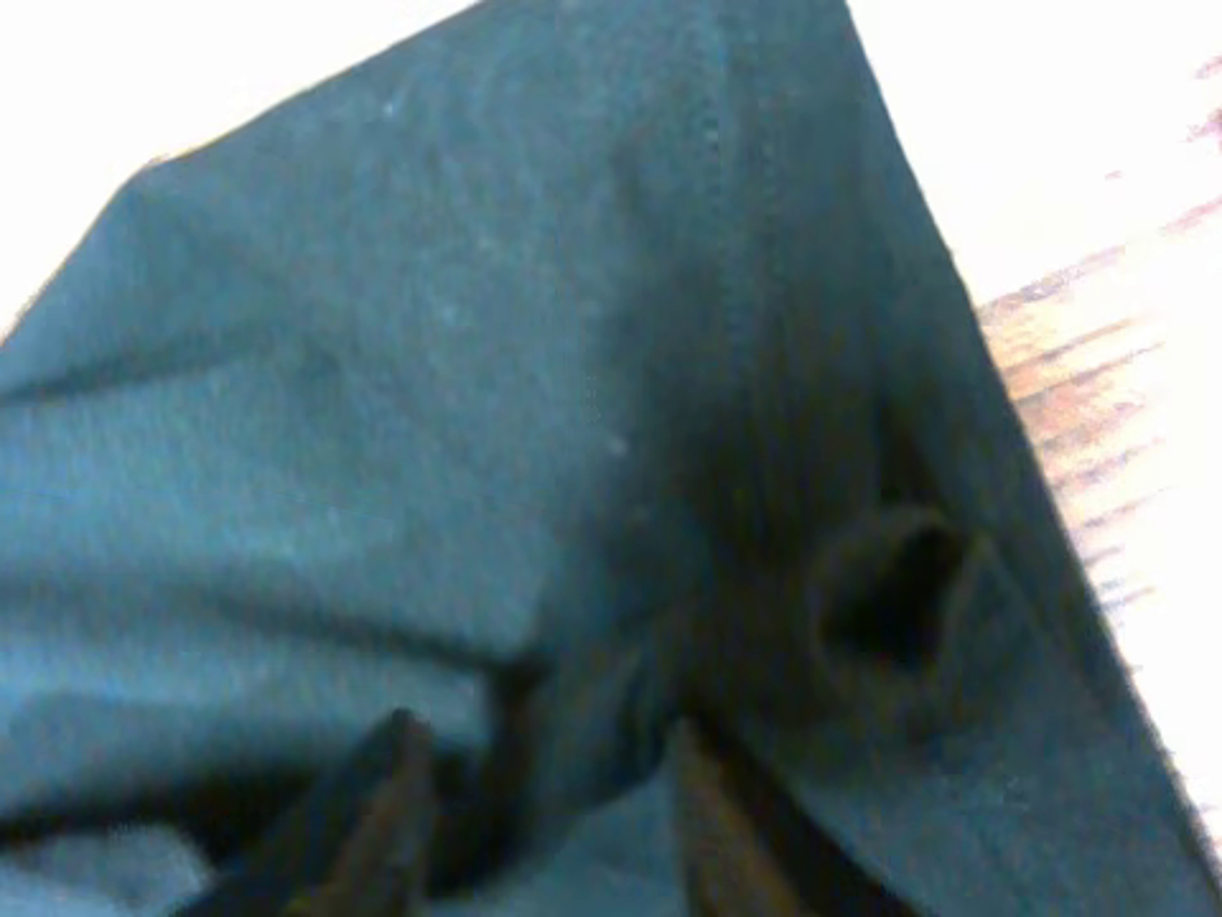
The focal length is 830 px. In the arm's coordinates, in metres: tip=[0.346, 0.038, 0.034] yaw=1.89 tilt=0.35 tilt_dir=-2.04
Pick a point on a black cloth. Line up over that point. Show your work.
Black cloth: pixel (490, 373)
Spot straight below the gripper: (599, 650)
Offset right in the image ≈ -0.018 m
Offset up in the image ≈ 0.041 m
Image right, in the arm's axes = (cos(yaw), sin(yaw)) = (cos(1.89), sin(1.89)) = (-0.314, 0.949)
Image up, in the arm's axes = (-sin(yaw), cos(yaw)) = (-0.949, -0.314)
Move = offset right × image right + offset up × image up = -0.018 × (-0.314, 0.949) + 0.041 × (-0.949, -0.314) = (-0.033, -0.030) m
Goal = tip + move = (0.346, 0.038) + (-0.033, -0.030) = (0.313, 0.008) m
Distance to move = √((-0.033)² + (-0.030)²) = 0.045 m
Already lined up (within 0.02 m)? 0.045 ≥ 0.02, so no
